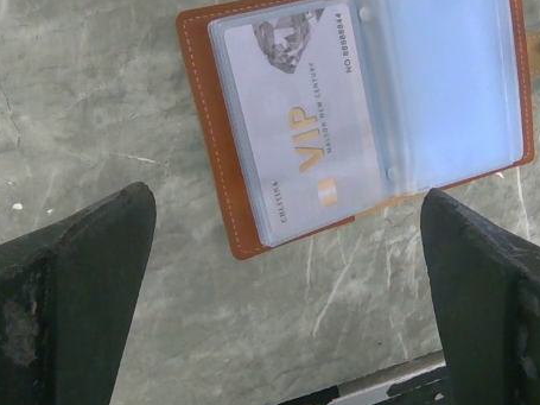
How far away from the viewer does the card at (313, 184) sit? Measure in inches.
8.5 in

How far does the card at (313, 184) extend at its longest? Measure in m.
0.089 m

